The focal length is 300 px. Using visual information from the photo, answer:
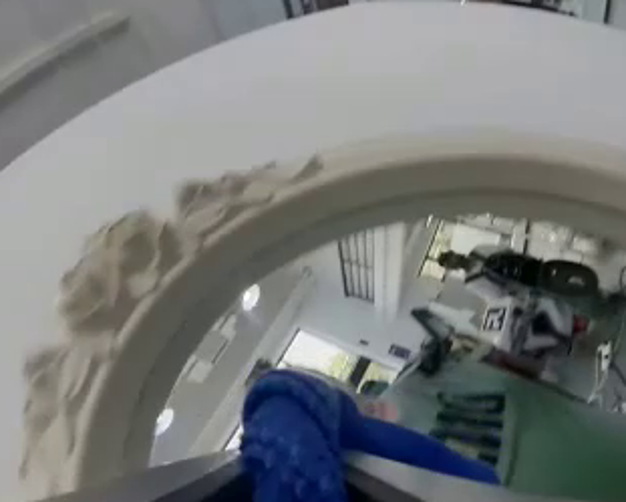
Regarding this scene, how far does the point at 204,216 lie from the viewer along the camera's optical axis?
200mm

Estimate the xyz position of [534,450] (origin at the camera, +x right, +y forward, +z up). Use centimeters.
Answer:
(39.4, 40.1, -32.7)

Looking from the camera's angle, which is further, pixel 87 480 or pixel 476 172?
pixel 476 172

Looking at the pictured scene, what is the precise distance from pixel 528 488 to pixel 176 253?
61.3cm

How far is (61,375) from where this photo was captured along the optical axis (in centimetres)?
12.8

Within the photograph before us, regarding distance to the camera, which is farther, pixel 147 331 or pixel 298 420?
pixel 147 331

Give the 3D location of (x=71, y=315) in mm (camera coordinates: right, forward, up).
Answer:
(-145, 148, -35)

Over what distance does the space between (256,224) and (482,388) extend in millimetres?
594

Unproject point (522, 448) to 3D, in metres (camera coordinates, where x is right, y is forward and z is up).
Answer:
(0.375, 0.412, -0.327)

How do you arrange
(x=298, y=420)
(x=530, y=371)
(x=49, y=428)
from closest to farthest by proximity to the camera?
(x=298, y=420), (x=49, y=428), (x=530, y=371)

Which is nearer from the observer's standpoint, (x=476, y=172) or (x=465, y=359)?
(x=476, y=172)

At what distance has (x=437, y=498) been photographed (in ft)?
0.196

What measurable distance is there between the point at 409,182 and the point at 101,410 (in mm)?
250

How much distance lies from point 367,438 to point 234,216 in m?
0.158

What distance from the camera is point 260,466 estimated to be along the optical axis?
7.6 cm

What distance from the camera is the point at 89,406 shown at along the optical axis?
0.123 metres

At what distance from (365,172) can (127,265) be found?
0.571 feet

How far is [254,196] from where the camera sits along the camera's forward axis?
0.688ft

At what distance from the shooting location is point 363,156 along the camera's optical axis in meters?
0.228

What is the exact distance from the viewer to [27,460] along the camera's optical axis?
0.323 feet

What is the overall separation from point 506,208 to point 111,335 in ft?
0.990

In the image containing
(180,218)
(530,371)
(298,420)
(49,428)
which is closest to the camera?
(298,420)

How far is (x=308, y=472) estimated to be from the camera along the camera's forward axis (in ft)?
0.237
